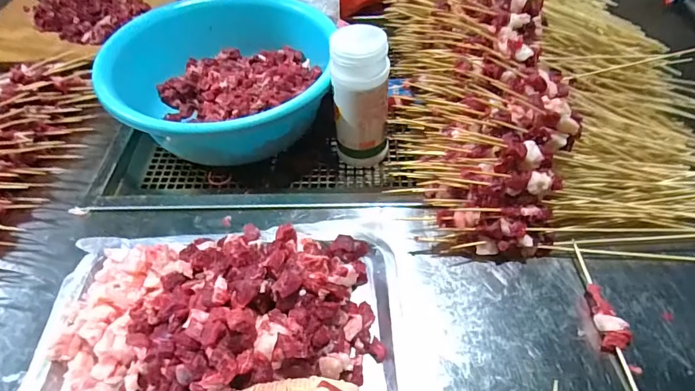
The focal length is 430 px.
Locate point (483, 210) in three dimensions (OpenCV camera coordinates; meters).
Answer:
(0.129, 0.014, 0.406)

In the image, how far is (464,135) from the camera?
426mm

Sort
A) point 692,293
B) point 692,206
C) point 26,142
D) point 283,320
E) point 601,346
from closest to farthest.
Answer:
point 283,320
point 601,346
point 692,293
point 692,206
point 26,142

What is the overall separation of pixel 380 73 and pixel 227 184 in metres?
0.227

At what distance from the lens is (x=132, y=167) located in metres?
0.551

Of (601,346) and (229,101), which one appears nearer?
(601,346)

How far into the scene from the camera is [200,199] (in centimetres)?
48.1

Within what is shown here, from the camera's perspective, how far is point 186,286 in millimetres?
349

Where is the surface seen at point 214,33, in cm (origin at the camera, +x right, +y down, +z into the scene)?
(-19.4, -23.7, 62.5)

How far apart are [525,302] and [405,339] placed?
0.399 ft

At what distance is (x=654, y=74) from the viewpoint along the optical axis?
1.798 feet

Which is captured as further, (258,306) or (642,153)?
(642,153)

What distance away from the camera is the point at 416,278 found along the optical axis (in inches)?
15.90

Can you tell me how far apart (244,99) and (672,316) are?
1.646 feet

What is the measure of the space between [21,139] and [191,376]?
0.397m

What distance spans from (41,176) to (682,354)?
0.696m

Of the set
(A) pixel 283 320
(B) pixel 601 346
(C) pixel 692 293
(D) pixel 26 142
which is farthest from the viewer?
(D) pixel 26 142

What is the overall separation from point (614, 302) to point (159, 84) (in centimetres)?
60.8

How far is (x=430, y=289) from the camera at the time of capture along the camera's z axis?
0.399 metres

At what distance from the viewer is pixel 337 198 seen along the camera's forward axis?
0.489 m

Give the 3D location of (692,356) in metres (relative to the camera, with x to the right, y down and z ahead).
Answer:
(0.289, 0.135, 0.358)

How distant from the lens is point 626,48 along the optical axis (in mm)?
506

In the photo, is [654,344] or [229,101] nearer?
[654,344]
